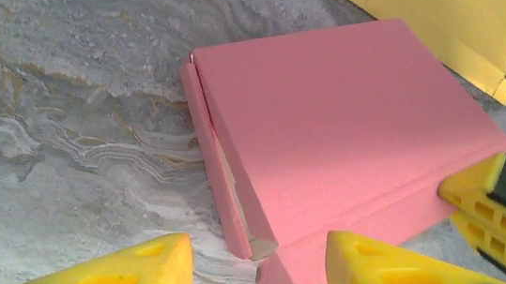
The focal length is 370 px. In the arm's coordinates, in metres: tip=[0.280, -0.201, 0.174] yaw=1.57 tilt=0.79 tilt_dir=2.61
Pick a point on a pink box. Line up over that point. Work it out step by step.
Pink box: at (334, 127)
Where the gripper would land: (144, 216)
Error right in the picture ≈ 0.098 m
Error up in the picture ≈ 0.053 m
Picture right, in the arm's axes = (cos(yaw), sin(yaw)) = (cos(1.57), sin(1.57)) = (0.001, 1.000)
Picture up, in the arm's axes = (-sin(yaw), cos(yaw)) = (-1.000, 0.001)
Move = error right × picture right + error up × picture up = 0.098 × (0.001, 1.000) + 0.053 × (-1.000, 0.001) = (-0.053, 0.098) m
Goal = tip + move = (0.280, -0.201) + (-0.053, 0.098) = (0.227, -0.103) m
Distance to move = √((-0.053)² + 0.098²) = 0.111 m
Lined up before the move (within 0.02 m)? 0.111 ≥ 0.02, so no
